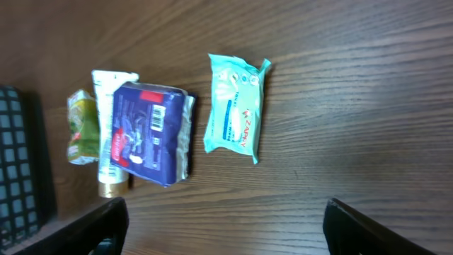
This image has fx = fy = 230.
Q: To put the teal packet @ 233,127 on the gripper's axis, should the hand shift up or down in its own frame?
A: For pointing at the teal packet @ 233,127, the required vertical shift in the gripper's own frame is down.
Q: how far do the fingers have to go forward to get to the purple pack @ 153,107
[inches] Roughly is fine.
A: Close to 8 in.
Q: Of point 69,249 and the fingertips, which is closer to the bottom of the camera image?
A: Point 69,249 is nearer the bottom of the camera image than the fingertips.
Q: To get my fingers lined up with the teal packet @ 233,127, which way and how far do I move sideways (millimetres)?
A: Approximately 10 mm to the right.
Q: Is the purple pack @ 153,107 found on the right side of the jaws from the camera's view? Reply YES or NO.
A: NO
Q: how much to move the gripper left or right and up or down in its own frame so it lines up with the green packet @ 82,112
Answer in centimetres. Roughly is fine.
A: Move 25 cm to the left and 7 cm down.
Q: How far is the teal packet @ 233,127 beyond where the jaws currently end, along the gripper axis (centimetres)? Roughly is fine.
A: It's 18 cm.
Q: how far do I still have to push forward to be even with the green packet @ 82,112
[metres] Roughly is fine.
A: The green packet @ 82,112: 0.30 m.
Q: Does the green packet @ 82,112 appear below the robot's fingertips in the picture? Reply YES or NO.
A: NO.
